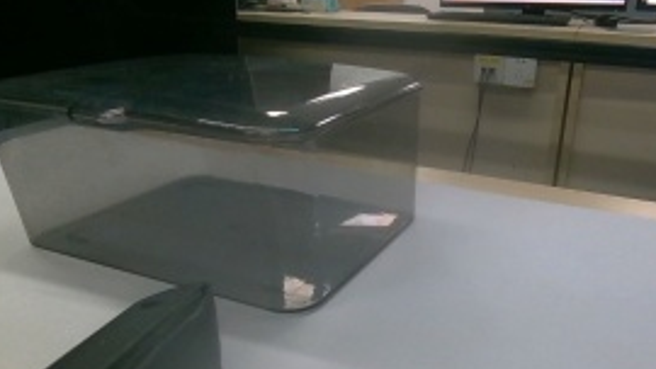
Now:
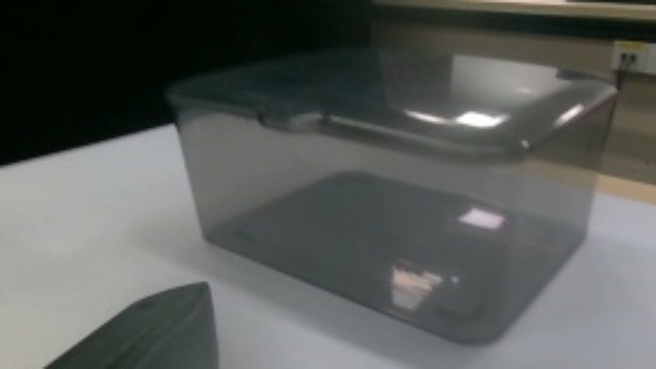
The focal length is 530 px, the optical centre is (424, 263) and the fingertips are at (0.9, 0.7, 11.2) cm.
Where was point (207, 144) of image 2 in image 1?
[26, 147]
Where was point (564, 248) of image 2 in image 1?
[391, 229]
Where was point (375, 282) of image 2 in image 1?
[206, 269]
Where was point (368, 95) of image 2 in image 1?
[180, 91]
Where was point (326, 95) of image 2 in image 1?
[139, 92]
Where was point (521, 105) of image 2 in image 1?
[323, 95]
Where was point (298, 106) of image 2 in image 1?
[107, 102]
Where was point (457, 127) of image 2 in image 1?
[256, 113]
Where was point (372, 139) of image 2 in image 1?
[179, 128]
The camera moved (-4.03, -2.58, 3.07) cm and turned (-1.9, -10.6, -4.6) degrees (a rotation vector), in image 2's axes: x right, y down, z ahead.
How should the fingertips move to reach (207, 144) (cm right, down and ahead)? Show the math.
Match in image 1: (26, 147)
Lens distortion: small, but the shift is too small to rely on once the turn is undone
Depth ≈ 30.8 cm
Right of the camera = (x − centre x) × depth ÷ focal length = (207 − 424) × 30.8 ÷ 530 = -12.6 cm
Down from the camera = (y − centre y) × depth ÷ focal length = (144 − 263) × 30.8 ÷ 530 = -6.9 cm
Offset = (right, down, depth) − fingertips = (-12.6, -6.9, 30.8) − (0.9, 0.7, 11.2) = (-13.5, -7.6, 19.6) cm
Between the fingers? no
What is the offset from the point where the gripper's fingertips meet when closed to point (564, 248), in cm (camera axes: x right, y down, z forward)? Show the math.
Match in image 1: (391, 229)
Lens distortion: small
Without the rotation = (391, 229) rotated by (1.9, 10.6, 4.6) degrees = (493, 212)
Shift in x = 493 − 564 = -71 px
Pixels from centre = 493 − 424 = 69 px
Depth = (focal length × move right − pixels from centre × move ahead) ÷ shift = (530 × (-4.03) − 69 × 3.07) ÷ (-71) = (-2135.9 − 211.83) ÷ (-71) = -2347.73 ÷ (-71) = 33.1 cm
Right of the camera = (x − centre x) × depth ÷ focal length = (564 − 424) × 33.1 ÷ 530 = 8.7 cm
Down from the camera = (y − centre y) × depth ÷ focal length = (248 − 263) × 33.1 ÷ 530 = -0.9 cm
Offset = (right, down, depth) − fingertips = (8.7, -0.9, 33.1) − (0.9, 0.7, 11.2) = (7.8, -1.6, 21.9) cm
Between the fingers? no
